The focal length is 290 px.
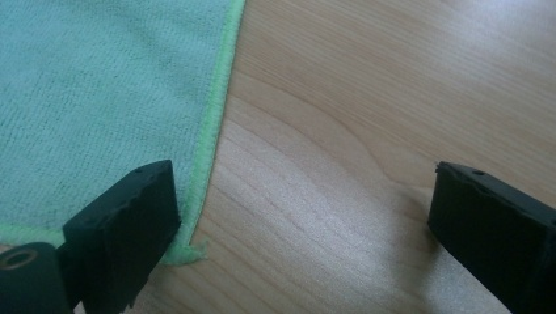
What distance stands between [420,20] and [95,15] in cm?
16.1

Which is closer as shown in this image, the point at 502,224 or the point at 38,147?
the point at 502,224

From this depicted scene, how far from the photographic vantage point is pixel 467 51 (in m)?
0.13

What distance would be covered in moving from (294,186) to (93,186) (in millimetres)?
73

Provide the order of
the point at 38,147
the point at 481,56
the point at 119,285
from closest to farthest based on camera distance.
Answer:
the point at 119,285
the point at 38,147
the point at 481,56

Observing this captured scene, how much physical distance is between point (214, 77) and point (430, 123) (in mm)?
93

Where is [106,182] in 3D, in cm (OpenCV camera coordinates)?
(-6.3, 1.0, 10.4)

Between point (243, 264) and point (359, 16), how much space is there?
0.420 feet

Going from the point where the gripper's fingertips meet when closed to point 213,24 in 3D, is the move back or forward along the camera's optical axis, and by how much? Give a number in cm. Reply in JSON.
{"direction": "forward", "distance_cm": 2.6}

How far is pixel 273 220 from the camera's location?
100mm

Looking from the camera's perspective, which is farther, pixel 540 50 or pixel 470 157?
pixel 540 50

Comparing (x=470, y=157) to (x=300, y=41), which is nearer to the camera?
(x=470, y=157)

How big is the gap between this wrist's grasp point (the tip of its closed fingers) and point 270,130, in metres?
0.02

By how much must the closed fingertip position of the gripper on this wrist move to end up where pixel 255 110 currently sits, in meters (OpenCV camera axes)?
(-0.018, -0.026, 0.006)

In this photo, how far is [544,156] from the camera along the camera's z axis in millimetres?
112

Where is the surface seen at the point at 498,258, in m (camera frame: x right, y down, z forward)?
(0.050, 0.023, 0.064)

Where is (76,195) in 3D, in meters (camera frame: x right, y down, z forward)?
(-0.072, 0.014, 0.102)

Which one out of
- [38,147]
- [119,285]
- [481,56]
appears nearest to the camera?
[119,285]

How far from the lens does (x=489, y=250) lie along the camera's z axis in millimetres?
66

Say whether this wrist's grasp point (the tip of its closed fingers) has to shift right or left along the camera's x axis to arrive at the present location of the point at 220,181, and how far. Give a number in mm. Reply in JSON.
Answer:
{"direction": "left", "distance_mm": 30}

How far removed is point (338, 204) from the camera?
0.336ft

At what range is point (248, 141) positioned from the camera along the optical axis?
0.368 ft

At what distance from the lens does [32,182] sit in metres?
0.10

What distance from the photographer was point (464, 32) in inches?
5.45

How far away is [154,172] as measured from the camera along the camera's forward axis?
0.08 m

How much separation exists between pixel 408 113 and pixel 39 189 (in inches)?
5.71

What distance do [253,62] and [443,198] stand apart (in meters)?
0.09
